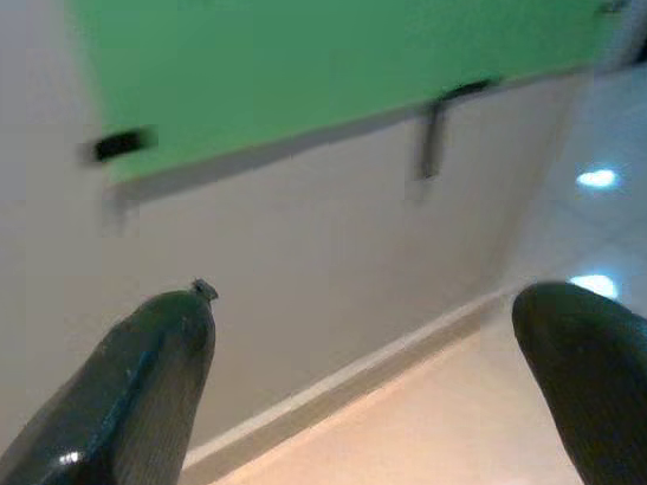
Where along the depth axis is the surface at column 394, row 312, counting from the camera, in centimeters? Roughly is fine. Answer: 83 cm.
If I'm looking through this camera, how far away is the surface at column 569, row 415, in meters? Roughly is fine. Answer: 0.08 m.
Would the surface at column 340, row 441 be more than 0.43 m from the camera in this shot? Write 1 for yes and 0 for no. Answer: 1
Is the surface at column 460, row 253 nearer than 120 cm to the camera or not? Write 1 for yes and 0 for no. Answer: 1
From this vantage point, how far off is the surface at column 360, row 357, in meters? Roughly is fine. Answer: 0.87 m.
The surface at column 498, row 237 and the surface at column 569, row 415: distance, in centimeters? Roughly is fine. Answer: 83 cm.
